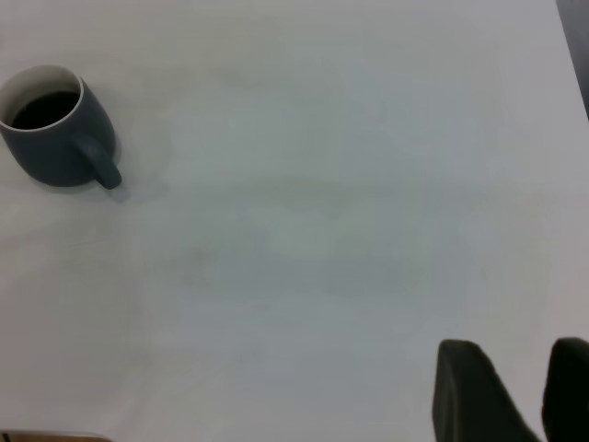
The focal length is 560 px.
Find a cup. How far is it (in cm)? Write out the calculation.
Location: (58, 139)
Edges: (60, 67), (60, 186)
Apparent size = 186 - 67 = 119 px
Physical size ≈ 11.3 cm
Depth = focal length * physical size / apparent size = 560 * 11.3 / 119 = 53.2 cm
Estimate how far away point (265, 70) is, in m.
0.64
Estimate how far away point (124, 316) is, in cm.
49.0
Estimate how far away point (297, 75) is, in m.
0.63
